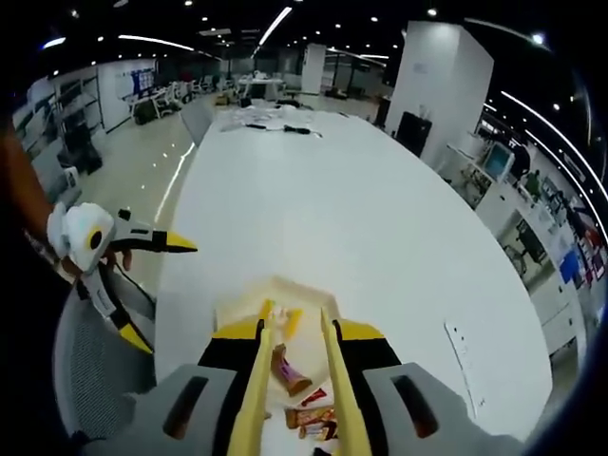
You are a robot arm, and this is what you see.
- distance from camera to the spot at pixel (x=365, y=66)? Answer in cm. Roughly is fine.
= 409
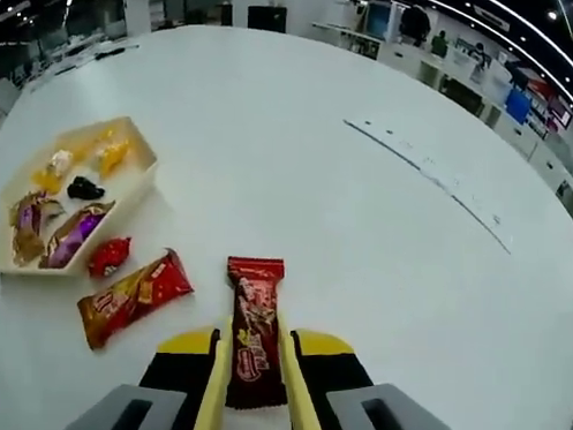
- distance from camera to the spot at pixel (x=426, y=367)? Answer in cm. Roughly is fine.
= 13
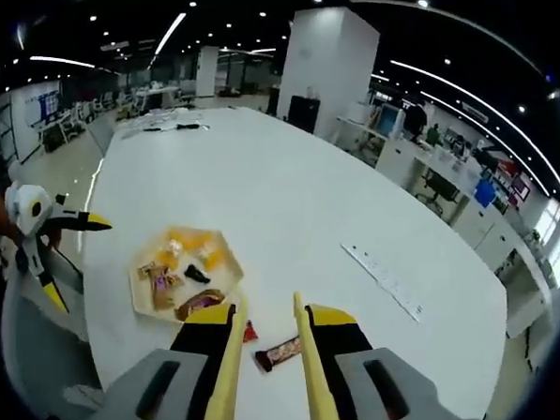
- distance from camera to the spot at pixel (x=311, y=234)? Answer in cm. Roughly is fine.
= 47
